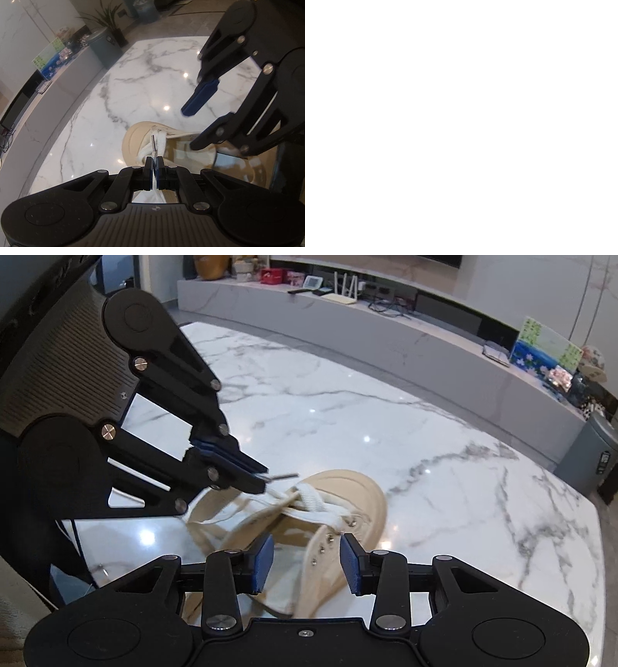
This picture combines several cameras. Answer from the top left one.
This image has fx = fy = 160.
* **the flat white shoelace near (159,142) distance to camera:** 0.22 meters
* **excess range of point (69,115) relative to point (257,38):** 1.28 meters
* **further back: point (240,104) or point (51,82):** point (51,82)
